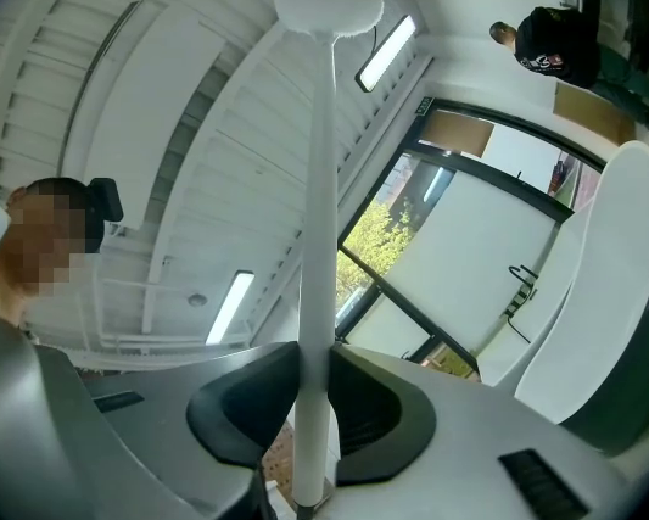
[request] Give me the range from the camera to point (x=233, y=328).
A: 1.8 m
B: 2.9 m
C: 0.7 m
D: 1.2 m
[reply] B
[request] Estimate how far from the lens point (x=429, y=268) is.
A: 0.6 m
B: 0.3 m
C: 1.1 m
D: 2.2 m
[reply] D
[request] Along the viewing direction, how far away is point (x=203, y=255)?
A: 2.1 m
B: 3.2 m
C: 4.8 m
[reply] A
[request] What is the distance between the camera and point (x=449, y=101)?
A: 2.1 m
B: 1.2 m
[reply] A
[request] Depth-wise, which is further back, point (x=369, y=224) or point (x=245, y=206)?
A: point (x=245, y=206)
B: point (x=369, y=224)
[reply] B
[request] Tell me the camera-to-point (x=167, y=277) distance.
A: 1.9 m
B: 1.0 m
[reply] A
